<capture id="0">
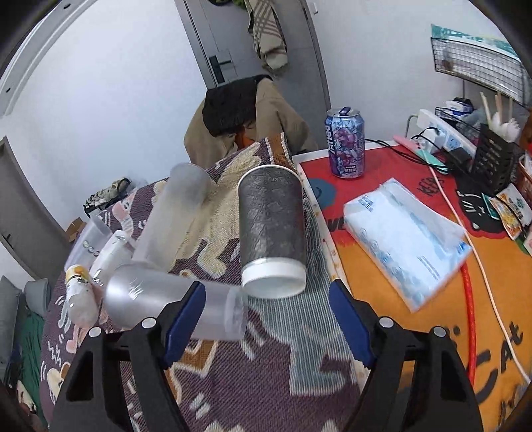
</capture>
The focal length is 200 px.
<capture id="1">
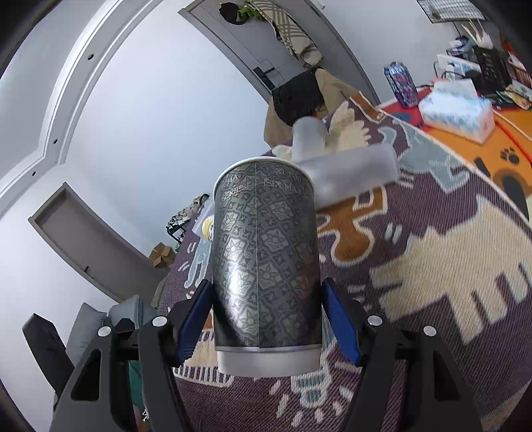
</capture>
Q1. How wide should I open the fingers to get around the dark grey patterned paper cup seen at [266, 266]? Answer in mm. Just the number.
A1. 60

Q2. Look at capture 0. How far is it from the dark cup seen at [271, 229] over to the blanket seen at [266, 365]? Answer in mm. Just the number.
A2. 133

